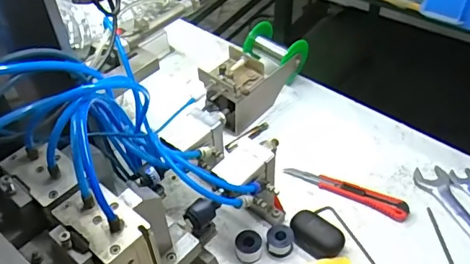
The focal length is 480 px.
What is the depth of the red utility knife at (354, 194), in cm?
58.8
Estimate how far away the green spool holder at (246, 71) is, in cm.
68.7
